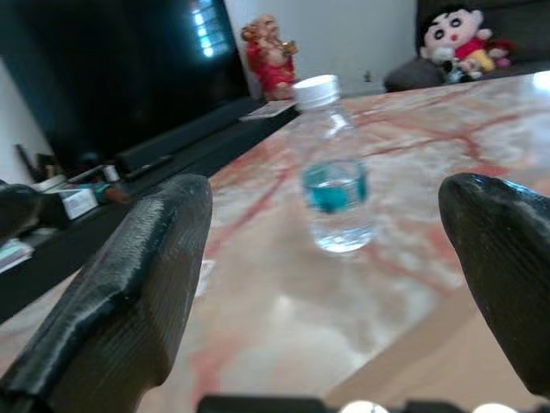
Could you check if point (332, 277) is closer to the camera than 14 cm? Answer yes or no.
no
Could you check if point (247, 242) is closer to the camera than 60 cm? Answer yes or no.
yes
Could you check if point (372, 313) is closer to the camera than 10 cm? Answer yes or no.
no
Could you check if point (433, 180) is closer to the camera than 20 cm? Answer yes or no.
no
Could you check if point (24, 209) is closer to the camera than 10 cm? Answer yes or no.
no
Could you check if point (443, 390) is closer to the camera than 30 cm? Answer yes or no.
yes
